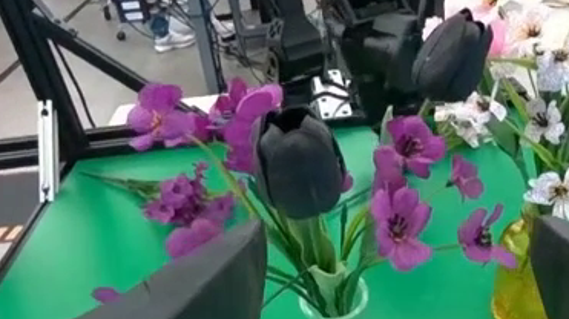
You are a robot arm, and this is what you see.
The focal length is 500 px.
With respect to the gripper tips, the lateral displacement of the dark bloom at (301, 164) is one inch left.
